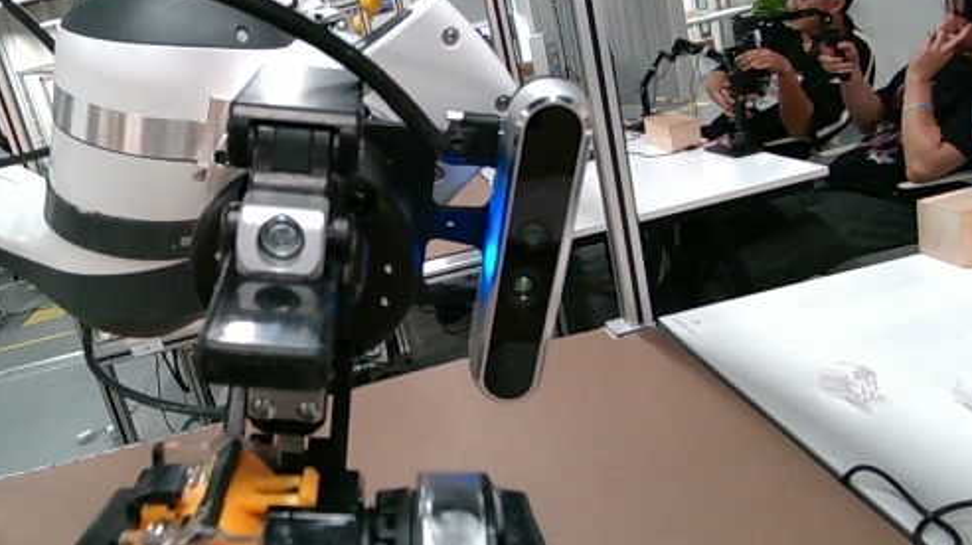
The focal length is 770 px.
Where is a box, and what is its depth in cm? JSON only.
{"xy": [961, 224], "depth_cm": 115.2}
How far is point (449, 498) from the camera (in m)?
0.14
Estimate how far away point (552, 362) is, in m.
1.19
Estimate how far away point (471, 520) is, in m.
0.13
